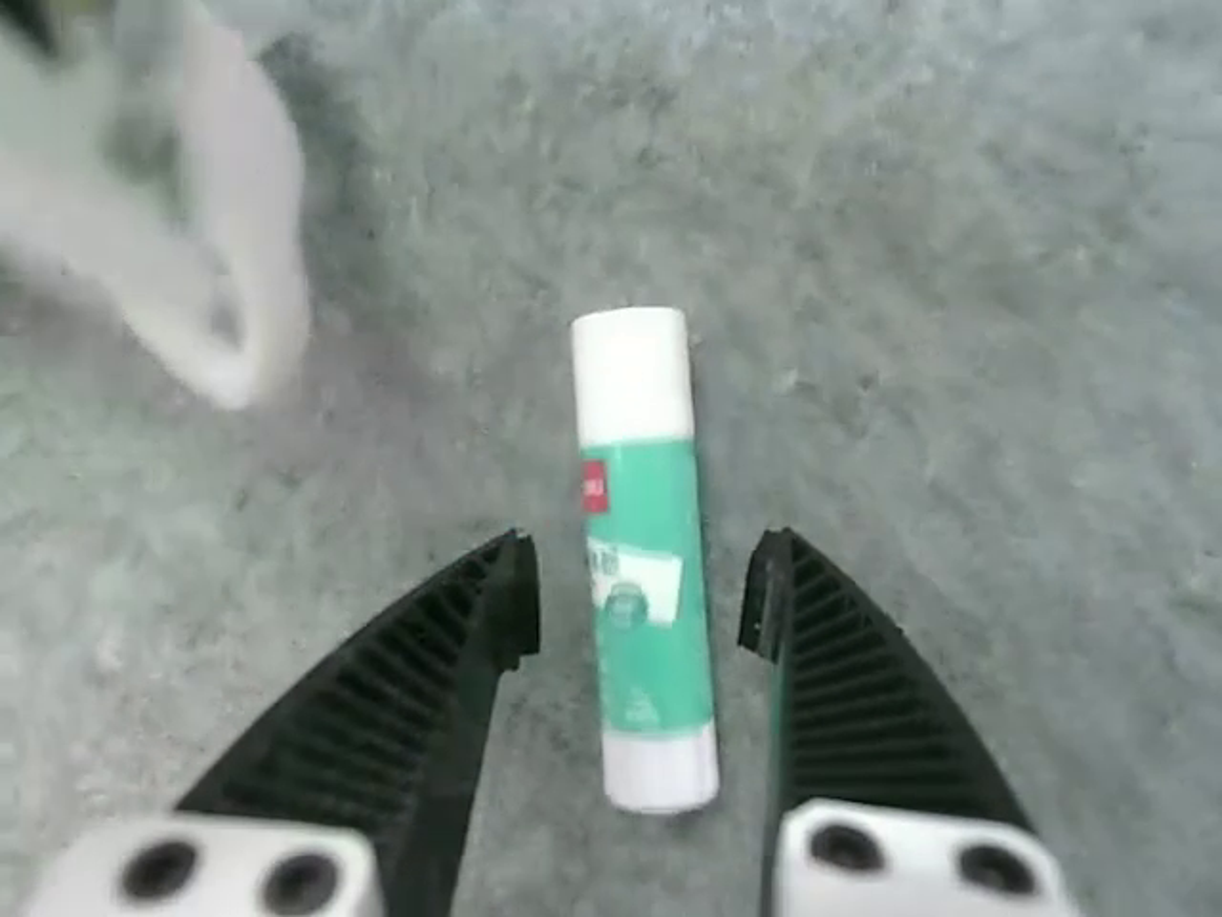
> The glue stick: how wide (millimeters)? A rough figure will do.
Roughly 20 millimeters
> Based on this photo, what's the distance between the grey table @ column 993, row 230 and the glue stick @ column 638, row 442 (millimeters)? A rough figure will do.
Roughly 70 millimeters
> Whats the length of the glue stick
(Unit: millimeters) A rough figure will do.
Roughly 85 millimeters
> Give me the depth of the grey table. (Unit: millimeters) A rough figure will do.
Roughly 148 millimeters
